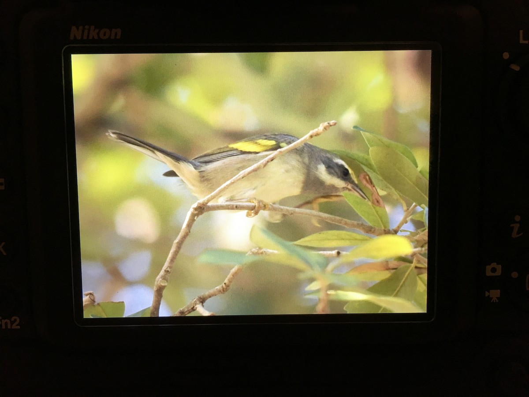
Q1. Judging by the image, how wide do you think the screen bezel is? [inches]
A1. 2.6 inches

